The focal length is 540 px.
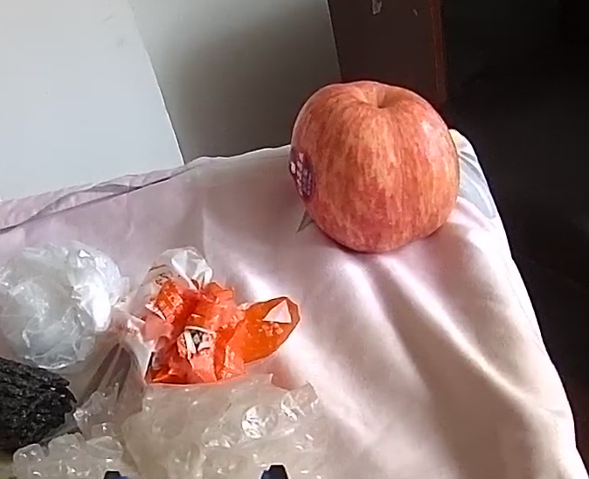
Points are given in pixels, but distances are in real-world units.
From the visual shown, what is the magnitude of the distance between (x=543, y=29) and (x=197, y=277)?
2.818 feet

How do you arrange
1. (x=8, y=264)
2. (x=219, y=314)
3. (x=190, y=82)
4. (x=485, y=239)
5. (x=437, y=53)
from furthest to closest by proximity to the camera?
1. (x=190, y=82)
2. (x=437, y=53)
3. (x=485, y=239)
4. (x=8, y=264)
5. (x=219, y=314)

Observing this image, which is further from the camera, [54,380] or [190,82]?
[190,82]

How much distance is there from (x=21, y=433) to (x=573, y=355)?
26.40 inches

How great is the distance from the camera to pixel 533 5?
0.762 metres

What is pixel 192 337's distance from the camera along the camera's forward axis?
0.607 feet

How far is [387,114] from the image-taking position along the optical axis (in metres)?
0.228

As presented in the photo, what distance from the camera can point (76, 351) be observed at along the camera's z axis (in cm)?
20.3

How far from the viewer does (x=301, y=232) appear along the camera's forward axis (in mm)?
272

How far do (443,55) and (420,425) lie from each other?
57.6cm

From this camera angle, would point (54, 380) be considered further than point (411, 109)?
No

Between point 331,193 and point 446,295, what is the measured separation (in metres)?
0.065

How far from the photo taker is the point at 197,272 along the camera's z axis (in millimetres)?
205

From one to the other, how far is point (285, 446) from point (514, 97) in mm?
690

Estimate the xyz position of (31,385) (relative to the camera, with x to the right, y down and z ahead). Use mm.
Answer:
(-101, 55, 185)

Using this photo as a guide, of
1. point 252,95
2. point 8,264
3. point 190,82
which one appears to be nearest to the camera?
point 8,264

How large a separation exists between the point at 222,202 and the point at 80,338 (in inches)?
4.62

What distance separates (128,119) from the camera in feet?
2.366

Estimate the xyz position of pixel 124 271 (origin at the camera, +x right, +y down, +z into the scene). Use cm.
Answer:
(-9.3, 1.6, 28.6)

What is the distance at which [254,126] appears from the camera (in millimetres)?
1172

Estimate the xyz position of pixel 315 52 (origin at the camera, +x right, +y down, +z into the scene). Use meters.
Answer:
(0.060, -0.432, 1.197)

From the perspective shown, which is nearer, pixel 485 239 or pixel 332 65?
pixel 485 239

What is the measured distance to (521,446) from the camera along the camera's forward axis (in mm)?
156
